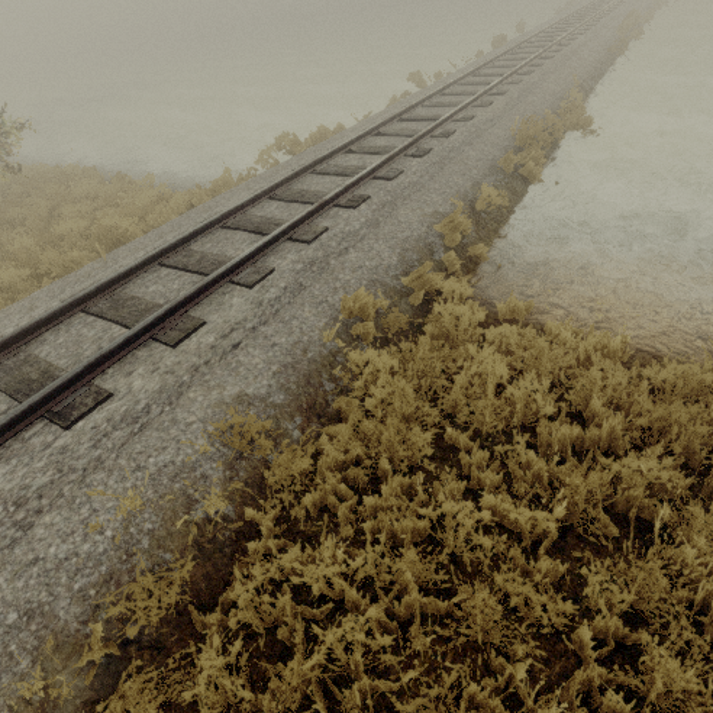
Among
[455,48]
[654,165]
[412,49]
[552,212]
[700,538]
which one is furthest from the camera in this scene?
[412,49]

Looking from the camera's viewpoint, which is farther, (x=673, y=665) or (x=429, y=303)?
(x=429, y=303)

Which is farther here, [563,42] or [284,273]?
[563,42]

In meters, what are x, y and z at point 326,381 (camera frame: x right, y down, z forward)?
(-0.34, 0.27, 5.31)

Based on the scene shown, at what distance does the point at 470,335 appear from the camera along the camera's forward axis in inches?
234

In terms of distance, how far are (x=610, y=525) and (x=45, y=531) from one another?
4.67 meters

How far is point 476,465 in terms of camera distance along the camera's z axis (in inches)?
179

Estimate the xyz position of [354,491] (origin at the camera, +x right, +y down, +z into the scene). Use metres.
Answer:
(-0.03, 1.29, 4.59)

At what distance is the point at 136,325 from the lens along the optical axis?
555cm

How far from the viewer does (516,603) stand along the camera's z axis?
11.5ft

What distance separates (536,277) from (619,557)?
4.35 meters

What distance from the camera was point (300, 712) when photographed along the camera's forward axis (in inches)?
132

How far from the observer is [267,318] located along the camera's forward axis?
19.7 ft

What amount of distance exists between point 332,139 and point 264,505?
35.3ft

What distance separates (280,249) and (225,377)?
2735mm

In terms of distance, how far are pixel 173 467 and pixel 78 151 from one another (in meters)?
18.7

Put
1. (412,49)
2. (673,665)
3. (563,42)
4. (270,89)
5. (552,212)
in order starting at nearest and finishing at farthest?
(673,665) < (552,212) < (563,42) < (270,89) < (412,49)

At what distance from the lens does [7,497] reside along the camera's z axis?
4.11m

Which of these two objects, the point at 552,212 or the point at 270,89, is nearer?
the point at 552,212

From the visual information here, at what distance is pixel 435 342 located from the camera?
5.03 meters

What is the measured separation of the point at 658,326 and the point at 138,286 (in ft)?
23.5

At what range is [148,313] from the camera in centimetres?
606

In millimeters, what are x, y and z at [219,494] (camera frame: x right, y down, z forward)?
(-1203, 1192, 4124)
